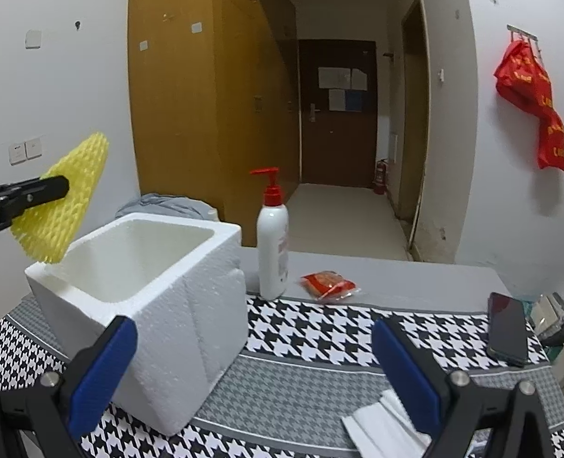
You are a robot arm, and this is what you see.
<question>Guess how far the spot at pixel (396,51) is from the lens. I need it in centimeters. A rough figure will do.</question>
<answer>253 centimeters.</answer>
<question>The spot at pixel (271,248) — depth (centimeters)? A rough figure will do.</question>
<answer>40 centimeters.</answer>
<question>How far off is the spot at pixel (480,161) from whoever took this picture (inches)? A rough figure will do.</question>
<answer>41 inches.</answer>
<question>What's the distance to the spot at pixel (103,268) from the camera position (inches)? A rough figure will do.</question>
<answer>12 inches.</answer>
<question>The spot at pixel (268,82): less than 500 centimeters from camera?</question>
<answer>Yes.</answer>
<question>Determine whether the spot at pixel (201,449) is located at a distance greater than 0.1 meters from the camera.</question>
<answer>Yes.</answer>
